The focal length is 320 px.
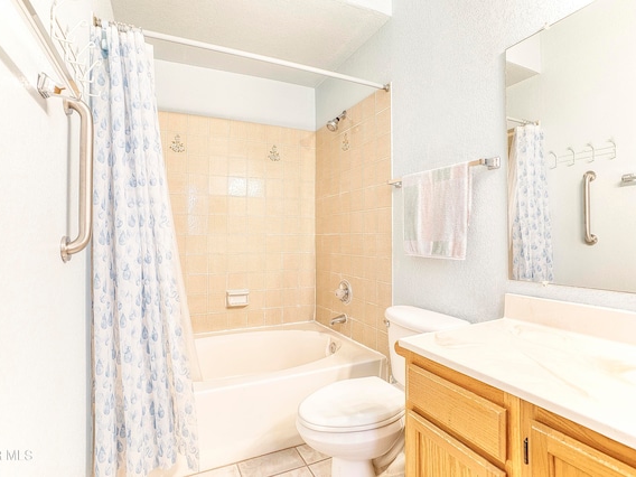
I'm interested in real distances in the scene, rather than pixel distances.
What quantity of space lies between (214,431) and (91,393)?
0.58 m

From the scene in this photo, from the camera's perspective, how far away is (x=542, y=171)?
1133mm

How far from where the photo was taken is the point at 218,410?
5.02ft

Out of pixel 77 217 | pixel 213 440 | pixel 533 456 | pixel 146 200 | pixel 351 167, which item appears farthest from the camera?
pixel 351 167

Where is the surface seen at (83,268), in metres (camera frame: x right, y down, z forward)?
(-0.84, 0.11, 1.13)

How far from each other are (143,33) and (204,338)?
1834 millimetres

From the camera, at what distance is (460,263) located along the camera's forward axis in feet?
4.69

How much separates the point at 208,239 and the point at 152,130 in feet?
3.97

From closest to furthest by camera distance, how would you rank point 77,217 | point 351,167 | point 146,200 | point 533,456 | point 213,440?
point 533,456, point 77,217, point 146,200, point 213,440, point 351,167

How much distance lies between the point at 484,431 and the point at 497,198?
2.88 feet

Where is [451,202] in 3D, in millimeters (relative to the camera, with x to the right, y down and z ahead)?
(581, -158, 1394)

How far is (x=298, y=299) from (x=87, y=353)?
5.48 feet

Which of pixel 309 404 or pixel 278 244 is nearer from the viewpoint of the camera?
pixel 309 404

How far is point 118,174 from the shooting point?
122cm

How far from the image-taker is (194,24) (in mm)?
1939

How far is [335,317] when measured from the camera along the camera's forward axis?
7.89 feet

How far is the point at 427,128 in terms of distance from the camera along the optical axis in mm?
1617

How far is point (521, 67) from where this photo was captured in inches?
46.9

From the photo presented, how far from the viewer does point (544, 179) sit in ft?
3.70

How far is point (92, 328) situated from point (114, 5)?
68.0 inches

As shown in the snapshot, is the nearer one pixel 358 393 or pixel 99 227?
pixel 99 227

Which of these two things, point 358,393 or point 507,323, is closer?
point 507,323

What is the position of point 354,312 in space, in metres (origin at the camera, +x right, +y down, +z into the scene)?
(0.25, 0.51, 2.20)
